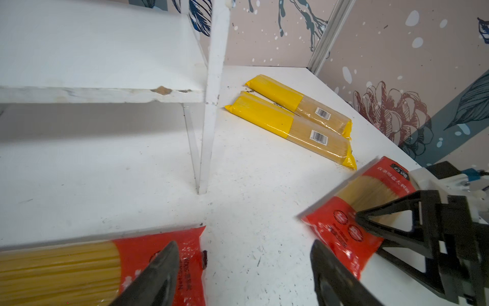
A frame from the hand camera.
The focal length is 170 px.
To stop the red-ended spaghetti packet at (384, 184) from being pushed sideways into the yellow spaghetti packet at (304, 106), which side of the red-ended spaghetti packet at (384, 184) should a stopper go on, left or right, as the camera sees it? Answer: Left
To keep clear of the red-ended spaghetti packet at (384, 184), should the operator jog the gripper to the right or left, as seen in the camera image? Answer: Left
